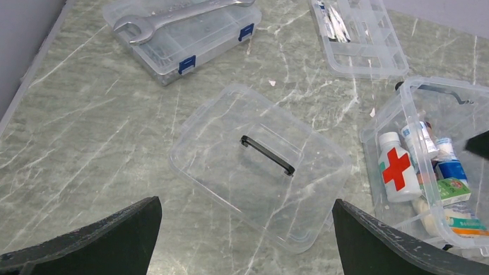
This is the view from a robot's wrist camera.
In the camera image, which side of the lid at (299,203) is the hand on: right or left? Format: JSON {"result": "left"}
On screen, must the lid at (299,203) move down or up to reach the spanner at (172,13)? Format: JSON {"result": "up"}
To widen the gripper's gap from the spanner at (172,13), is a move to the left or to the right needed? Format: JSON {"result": "right"}
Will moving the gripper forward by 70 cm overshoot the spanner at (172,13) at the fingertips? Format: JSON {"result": true}
